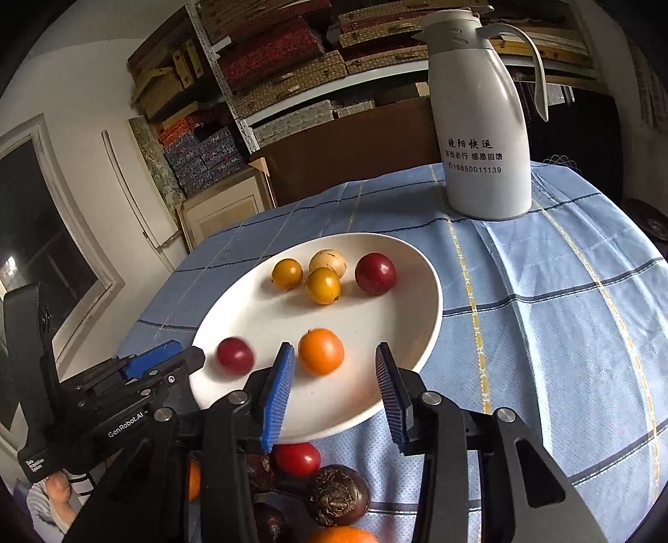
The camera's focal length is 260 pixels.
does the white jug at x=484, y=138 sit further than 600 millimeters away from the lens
No
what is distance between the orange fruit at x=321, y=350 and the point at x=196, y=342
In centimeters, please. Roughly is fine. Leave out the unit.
15
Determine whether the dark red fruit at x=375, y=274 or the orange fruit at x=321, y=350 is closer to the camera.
orange fruit
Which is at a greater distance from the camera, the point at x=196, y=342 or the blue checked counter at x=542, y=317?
point at x=196, y=342
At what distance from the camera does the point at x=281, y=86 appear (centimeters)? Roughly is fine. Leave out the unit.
86
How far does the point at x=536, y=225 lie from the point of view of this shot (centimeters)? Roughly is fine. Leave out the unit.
26
